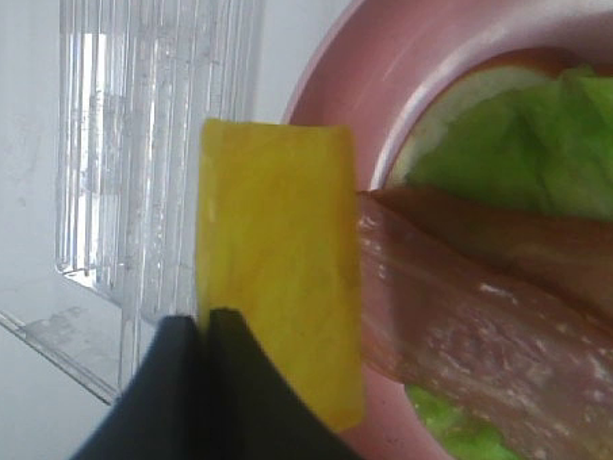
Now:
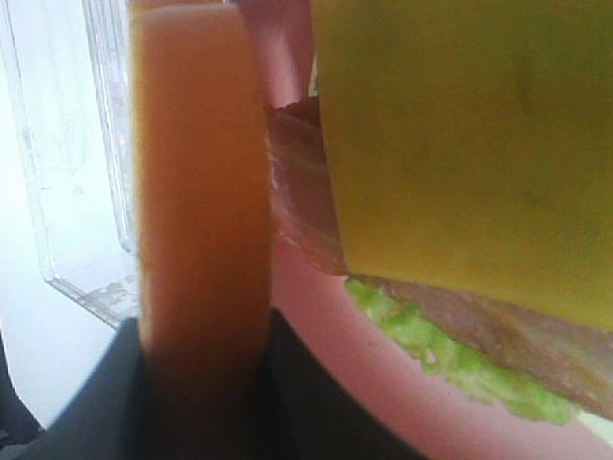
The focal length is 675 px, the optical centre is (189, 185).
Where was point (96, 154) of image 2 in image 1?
[47, 164]
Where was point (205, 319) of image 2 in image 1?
out of view
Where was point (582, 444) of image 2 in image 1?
out of view
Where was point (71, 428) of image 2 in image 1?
on the gripper
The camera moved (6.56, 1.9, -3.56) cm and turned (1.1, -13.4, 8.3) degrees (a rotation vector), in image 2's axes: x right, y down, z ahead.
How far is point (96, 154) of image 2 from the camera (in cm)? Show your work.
In image 1: (47, 164)
Lens distortion: small
With the camera's turn undone = (47, 164) rotated by (-1.1, 13.4, -8.3) degrees = (206, 186)
Shift in x = 206 − 96 = 110 px
Pixels from centre = 206 − 189 = 17 px
Depth = (focal length × move right − pixels from centre × move ahead) ÷ shift = (675 × 6.56 − 17 × (-3.56)) ÷ 110 = (4428 − (-60.52)) ÷ 110 = 4488.52 ÷ 110 = 40.8 cm
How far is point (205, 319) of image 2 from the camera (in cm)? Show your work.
In image 1: out of view, so can't triangulate
Estimated depth ≈ 9.5 cm
